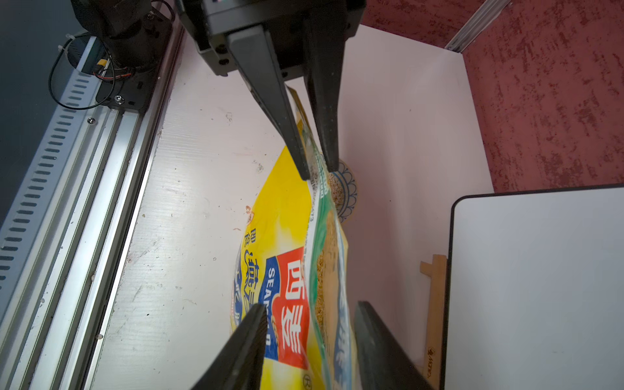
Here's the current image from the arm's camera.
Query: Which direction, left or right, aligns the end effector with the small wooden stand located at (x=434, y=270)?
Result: Looks like right.
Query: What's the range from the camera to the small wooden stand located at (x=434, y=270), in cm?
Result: 36.3 centimeters or so.
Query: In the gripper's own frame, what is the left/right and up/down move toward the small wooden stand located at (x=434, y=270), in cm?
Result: Shift 20.7 centimeters right and 18.4 centimeters down.
